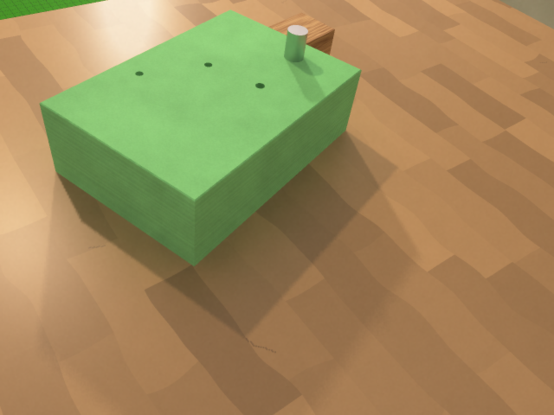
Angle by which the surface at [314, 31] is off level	0°
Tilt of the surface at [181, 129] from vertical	90°
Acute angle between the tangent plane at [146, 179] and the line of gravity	0°
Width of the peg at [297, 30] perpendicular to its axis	0.01 meters
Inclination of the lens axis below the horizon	45°
